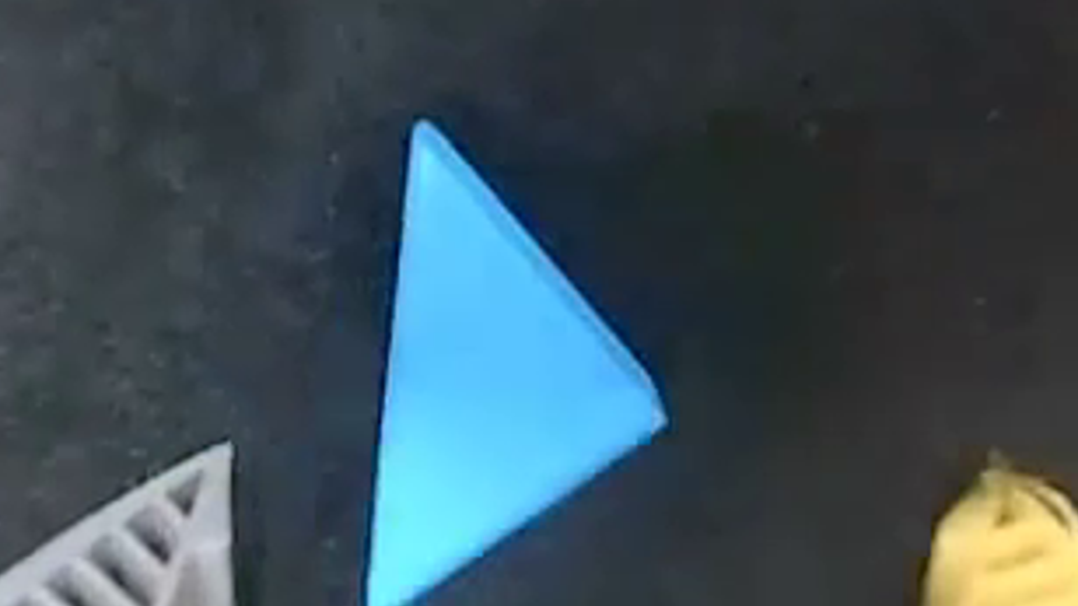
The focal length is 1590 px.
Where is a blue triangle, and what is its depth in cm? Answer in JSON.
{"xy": [495, 387], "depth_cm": 13.9}
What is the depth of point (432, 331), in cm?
13.7
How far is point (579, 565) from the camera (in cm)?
15.2
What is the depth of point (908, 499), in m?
0.15
